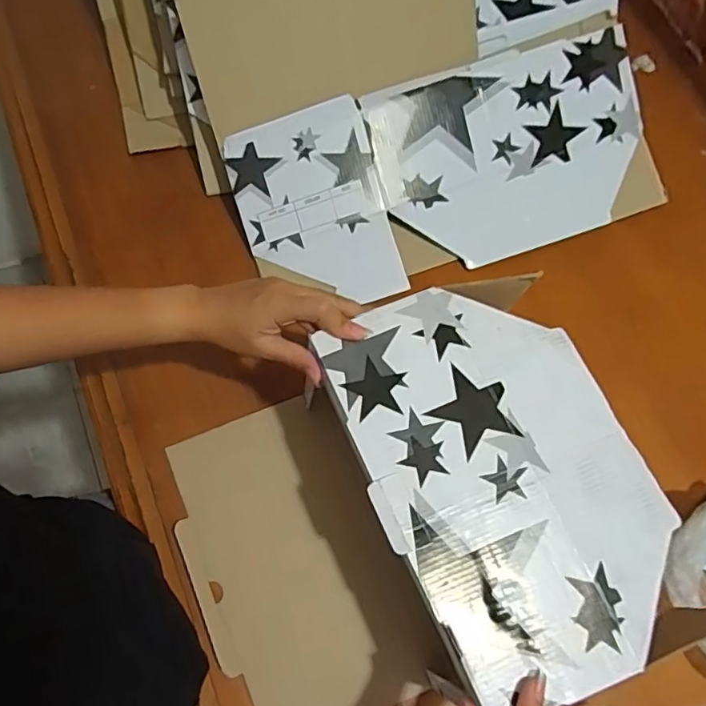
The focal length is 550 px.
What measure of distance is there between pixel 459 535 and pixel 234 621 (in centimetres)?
22.1

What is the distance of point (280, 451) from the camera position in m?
0.505

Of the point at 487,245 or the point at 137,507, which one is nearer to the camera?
the point at 137,507

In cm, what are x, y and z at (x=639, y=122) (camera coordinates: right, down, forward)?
(27.8, -22.6, 62.9)

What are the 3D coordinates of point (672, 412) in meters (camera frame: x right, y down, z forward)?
(0.300, 0.062, 0.580)

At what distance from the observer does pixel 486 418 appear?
392 mm

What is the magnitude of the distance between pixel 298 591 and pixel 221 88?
0.509 metres

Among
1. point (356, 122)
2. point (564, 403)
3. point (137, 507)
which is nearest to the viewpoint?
point (564, 403)

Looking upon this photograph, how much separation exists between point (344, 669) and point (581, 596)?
0.206 meters

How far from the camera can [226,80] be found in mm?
586

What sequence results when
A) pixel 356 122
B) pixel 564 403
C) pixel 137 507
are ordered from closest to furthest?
pixel 564 403, pixel 137 507, pixel 356 122

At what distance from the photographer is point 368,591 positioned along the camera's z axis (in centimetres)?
46.7

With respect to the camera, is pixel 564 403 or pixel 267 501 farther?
pixel 267 501

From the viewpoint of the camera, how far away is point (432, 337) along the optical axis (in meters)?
0.409

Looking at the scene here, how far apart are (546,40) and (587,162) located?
0.126 metres

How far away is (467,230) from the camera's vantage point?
0.598m

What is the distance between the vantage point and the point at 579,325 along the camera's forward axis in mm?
598

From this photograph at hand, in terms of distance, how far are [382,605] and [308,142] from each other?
0.443m

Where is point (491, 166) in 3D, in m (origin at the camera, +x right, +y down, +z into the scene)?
(0.133, -0.184, 0.606)

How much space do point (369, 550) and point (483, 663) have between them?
15.7 cm

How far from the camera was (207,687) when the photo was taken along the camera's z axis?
16.66 inches

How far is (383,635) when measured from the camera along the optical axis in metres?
0.457

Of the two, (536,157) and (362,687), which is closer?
(362,687)
